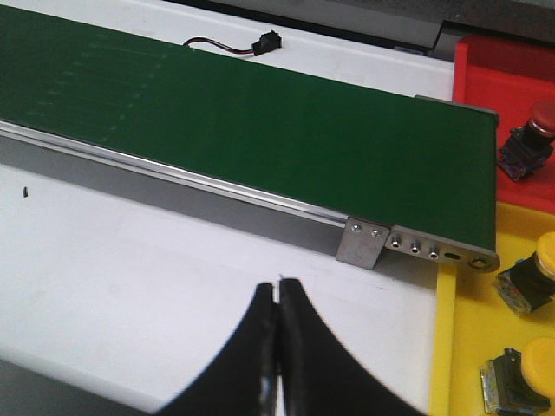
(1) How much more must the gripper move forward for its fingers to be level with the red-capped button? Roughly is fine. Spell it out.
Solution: thirty centimetres
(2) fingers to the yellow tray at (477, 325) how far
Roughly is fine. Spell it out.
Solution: thirty centimetres
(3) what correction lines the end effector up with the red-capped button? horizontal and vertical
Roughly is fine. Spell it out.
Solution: twenty-four centimetres to the right / one centimetre up
